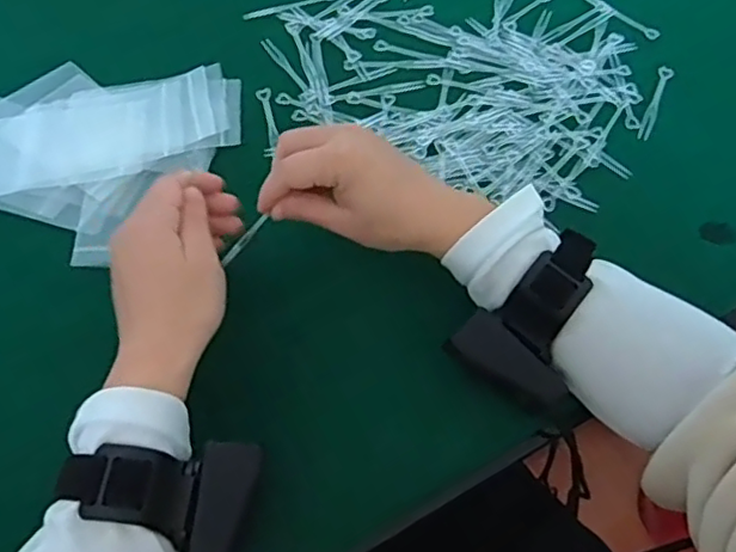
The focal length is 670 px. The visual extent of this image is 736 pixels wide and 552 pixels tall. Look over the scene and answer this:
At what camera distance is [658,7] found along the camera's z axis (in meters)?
0.638

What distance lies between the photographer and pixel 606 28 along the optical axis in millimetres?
565

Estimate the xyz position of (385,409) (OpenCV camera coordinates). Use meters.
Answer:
(0.015, 0.102, 0.529)

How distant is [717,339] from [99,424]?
337 mm

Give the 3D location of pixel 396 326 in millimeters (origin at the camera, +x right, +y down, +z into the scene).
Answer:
(23, 39, 532)

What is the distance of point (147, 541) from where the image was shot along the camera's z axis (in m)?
0.339

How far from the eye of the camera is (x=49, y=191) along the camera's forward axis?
482mm

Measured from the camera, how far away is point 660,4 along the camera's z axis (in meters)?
0.636

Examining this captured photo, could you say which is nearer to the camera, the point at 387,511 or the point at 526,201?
the point at 526,201

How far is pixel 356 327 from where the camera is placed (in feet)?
1.751

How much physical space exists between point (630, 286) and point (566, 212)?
9.9 centimetres

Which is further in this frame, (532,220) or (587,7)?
(587,7)

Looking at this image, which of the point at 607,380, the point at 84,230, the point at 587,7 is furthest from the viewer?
the point at 587,7

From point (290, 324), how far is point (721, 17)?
482mm

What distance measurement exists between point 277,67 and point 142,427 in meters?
0.327

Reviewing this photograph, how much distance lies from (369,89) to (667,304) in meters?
0.285

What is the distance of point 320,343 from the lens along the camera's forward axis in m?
0.530

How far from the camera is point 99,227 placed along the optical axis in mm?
473

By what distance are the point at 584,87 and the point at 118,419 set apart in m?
0.419

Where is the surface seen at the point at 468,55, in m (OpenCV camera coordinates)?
(0.087, -0.188, 0.553)

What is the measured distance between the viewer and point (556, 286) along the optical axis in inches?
15.21

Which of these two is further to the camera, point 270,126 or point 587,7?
point 587,7

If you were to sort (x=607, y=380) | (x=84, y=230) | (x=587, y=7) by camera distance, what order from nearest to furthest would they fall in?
(x=607, y=380), (x=84, y=230), (x=587, y=7)
